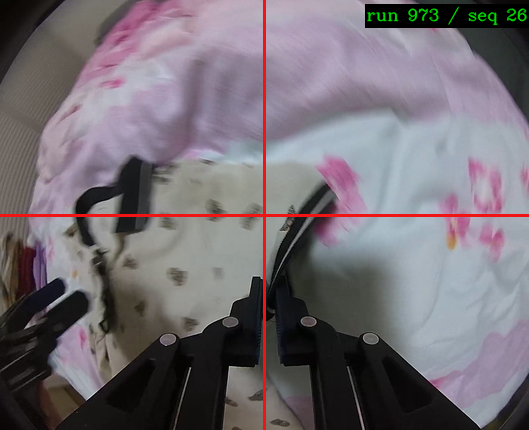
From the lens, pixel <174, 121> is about 0.17 m away.
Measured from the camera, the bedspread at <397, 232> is 0.14 m away.
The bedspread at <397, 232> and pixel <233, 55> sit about 0.20 m from each other.
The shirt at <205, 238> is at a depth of 0.18 m.
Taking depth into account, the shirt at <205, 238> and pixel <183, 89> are 0.15 m apart.
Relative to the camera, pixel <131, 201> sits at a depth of 0.19 m.
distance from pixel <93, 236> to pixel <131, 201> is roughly 0.11 m
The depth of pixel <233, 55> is 0.13 m.
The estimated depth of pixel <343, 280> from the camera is 0.14 m.
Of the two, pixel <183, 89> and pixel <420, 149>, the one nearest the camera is pixel <420, 149>.
